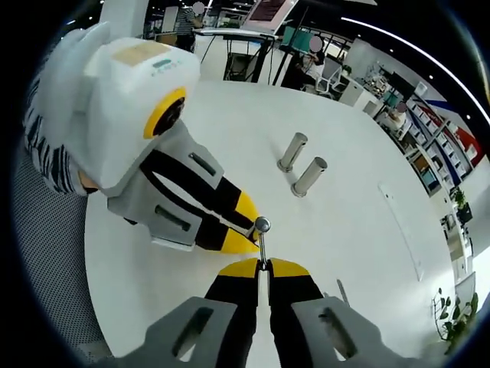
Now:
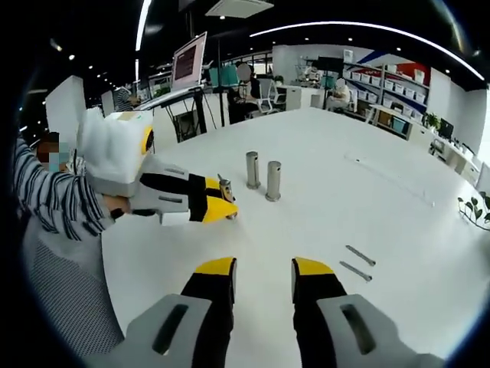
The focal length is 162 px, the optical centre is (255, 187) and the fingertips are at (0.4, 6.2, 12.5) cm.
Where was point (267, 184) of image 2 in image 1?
[301, 176]
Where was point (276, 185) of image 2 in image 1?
[309, 182]
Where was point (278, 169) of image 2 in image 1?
[322, 170]
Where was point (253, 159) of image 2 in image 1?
[300, 143]
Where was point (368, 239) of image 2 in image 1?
[356, 281]
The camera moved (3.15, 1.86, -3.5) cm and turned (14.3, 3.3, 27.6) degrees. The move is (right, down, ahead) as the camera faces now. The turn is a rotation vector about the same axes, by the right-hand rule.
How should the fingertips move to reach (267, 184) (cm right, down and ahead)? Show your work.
Match in image 1: (301, 176)
Lens distortion: small
With the camera's turn undone = (301, 176) rotated by (-14.3, -3.3, -27.6) degrees = (291, 197)
Shift in x = 291 - 267 = 24 px
Pixels from centre = 291 - 255 = 36 px
Depth = (focal length · move right - pixels from centre · move ahead) / shift = (162 · 3.15 - 36 · (-3.5)) / 24 = (510.3 - (-126)) / 24 = 636.3 / 24 = 26.5 cm
Right of the camera = (x - centre x) · depth / focal length = (267 - 255) · 26.5 / 162 = 2.0 cm
Down from the camera = (y - centre y) · depth / focal length = (184 - 187) · 26.5 / 162 = -0.5 cm
From the fingertips = (right, down, depth) - fingertips = (2.0, -0.5, 26.5) - (0.4, 6.2, 12.5) = (1.6, -6.7, 14.0) cm
Between the fingers? no
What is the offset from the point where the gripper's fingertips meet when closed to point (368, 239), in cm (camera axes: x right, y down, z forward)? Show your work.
Match in image 1: (356, 281)
Lens distortion: too large to triangulate
Depth by eye ≈ 18.9 cm
Right of the camera ≈ 16.8 cm
Down from the camera ≈ 7.7 cm
From the fingertips = (right, down, depth) - fingertips = (16.8, 7.7, 18.9) - (0.4, 6.2, 12.5) = (16.4, 1.5, 6.4) cm
Between the fingers? no
